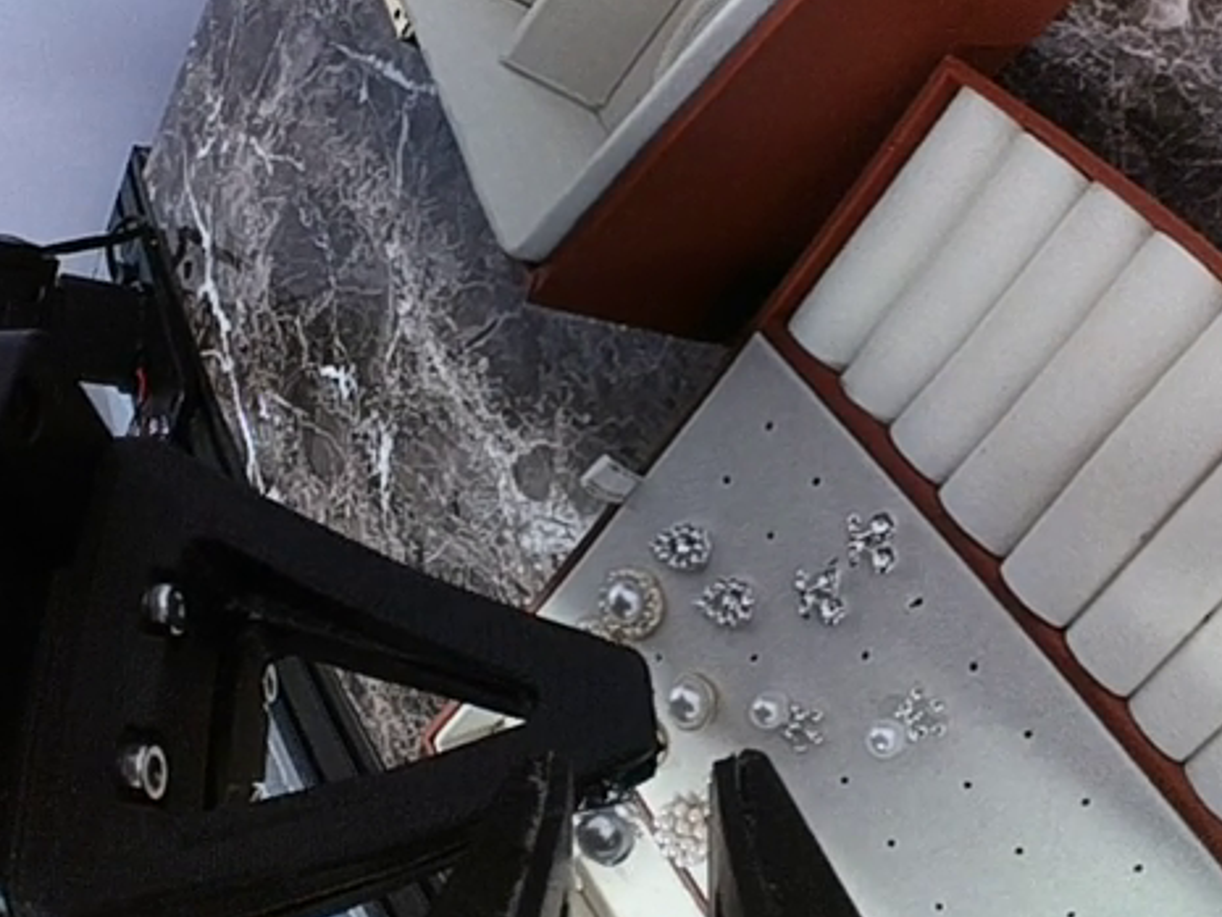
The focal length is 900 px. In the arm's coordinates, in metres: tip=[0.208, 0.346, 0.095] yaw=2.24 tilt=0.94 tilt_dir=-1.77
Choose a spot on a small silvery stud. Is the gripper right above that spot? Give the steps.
Small silvery stud: at (681, 547)
Going straight down, the gripper lands at: (886, 702)
Gap right in the image ≈ -0.044 m
Gap up in the image ≈ 0.027 m
Image right, in the arm's axes = (cos(yaw), sin(yaw)) = (cos(2.24), sin(2.24)) = (-0.620, 0.784)
Image up, in the arm's axes = (-sin(yaw), cos(yaw)) = (-0.784, -0.620)
Move = gap right × image right + gap up × image up = -0.044 × (-0.620, 0.784) + 0.027 × (-0.784, -0.620) = (0.006, -0.051) m
Target = tip + move = (0.208, 0.346) + (0.006, -0.051) = (0.214, 0.295) m
Distance to move = √(0.006² + (-0.051)²) = 0.051 m
Lined up (within 0.02 m)? 0.051 ≥ 0.02, so no
